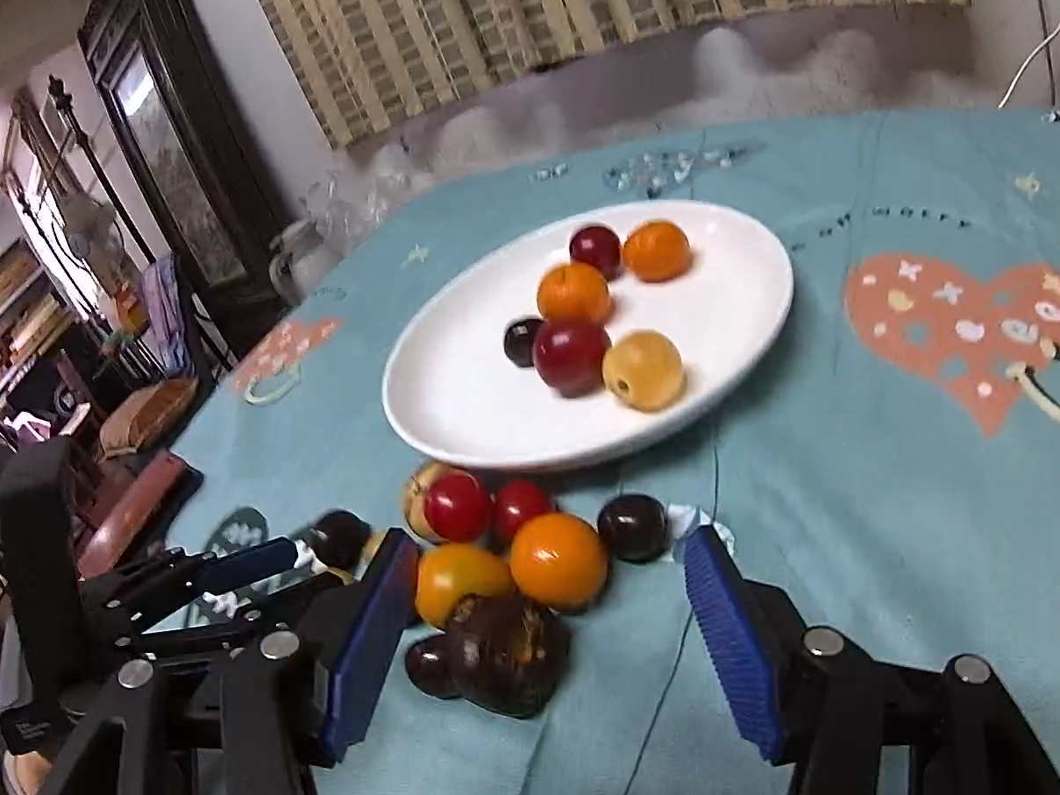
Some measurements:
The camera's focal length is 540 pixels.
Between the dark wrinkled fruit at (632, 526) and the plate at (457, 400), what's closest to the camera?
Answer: Should be the dark wrinkled fruit.
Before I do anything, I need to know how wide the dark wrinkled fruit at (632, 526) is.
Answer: My estimate is 2.7 centimeters.
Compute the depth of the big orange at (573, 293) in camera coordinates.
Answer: The big orange at (573, 293) sits about 31.8 centimeters away.
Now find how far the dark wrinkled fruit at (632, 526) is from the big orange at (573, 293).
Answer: Close to 16.4 centimeters.
